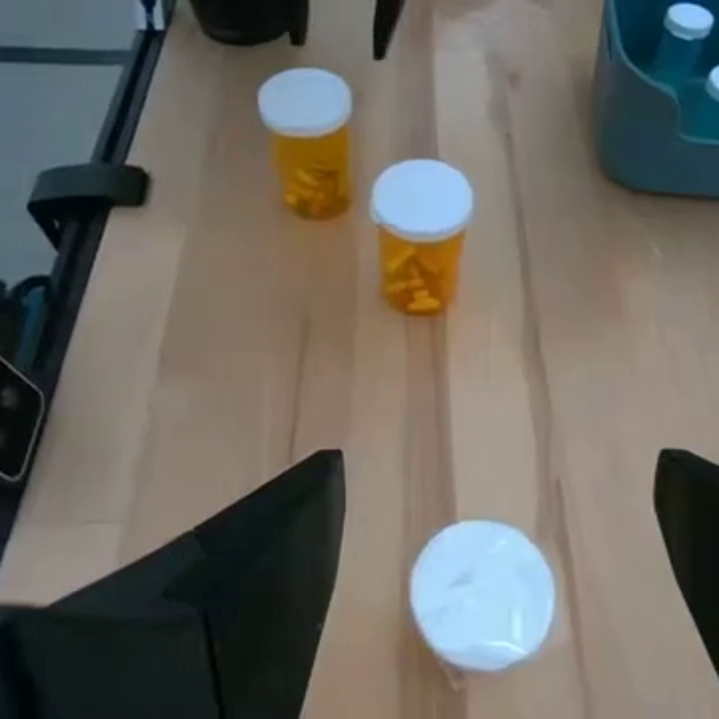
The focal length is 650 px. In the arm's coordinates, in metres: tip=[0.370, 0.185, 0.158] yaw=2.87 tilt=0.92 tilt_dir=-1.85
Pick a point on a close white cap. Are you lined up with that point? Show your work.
Close white cap: at (484, 592)
Going straight down, the gripper lands at: (466, 600)
Error right in the picture ≈ 0.006 m
Error up in the picture ≈ 0.003 m
Picture right, in the arm's axes = (cos(yaw), sin(yaw)) = (cos(2.87), sin(2.87)) = (-0.963, 0.268)
Picture up, in the arm's axes = (-sin(yaw), cos(yaw)) = (-0.268, -0.963)
Move = error right · picture right + error up · picture up = 0.006 · (-0.963, 0.268) + 0.003 · (-0.268, -0.963) = (-0.007, -0.001) m
New position = tip + move = (0.370, 0.185) + (-0.007, -0.001) = (0.363, 0.184) m
Distance to move = √((-0.007)² + (-0.001)²) = 0.007 m
Lined up (within 0.02 m)? 0.007 < 0.02, so yes
